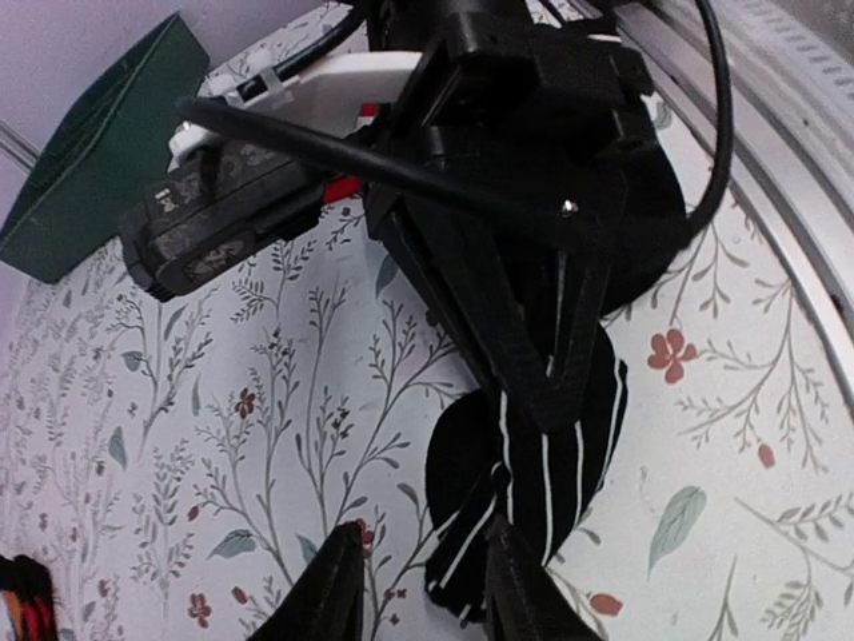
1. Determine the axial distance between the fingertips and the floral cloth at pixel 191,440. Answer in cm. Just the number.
9.7
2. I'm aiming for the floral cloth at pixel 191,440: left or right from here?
left
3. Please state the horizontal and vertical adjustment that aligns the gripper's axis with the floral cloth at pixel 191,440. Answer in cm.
12.0 to the left, 6.0 down
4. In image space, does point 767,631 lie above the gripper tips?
no
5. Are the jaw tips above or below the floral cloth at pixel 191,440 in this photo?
below
